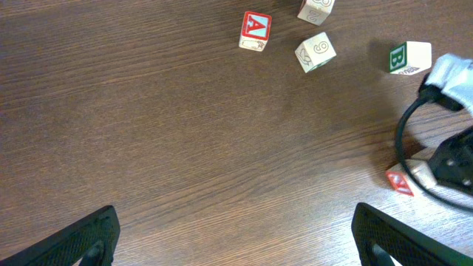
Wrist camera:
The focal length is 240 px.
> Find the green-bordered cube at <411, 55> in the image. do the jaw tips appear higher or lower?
The jaw tips are lower in the image.
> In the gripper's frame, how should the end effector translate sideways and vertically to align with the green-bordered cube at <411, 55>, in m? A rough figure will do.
You'd move 0.20m right and 0.03m up.
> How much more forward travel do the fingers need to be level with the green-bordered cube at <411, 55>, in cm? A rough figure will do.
The green-bordered cube at <411, 55> is 22cm ahead.
